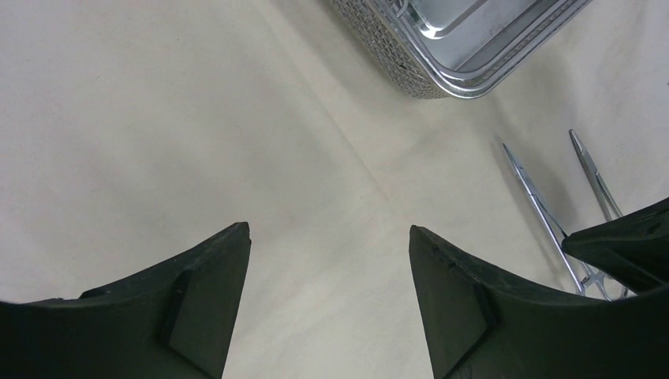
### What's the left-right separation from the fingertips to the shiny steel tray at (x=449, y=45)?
My estimate is 3.5 in to the right.

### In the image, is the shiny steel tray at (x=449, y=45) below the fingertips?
No.

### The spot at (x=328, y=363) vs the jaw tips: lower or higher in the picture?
The spot at (x=328, y=363) is lower in the picture.

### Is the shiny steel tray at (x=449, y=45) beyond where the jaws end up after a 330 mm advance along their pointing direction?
no

